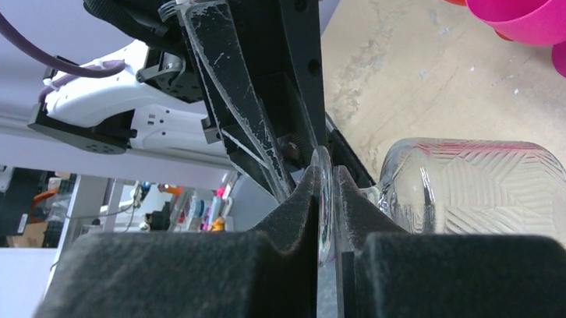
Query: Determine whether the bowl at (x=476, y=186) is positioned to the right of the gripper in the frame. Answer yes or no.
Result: yes
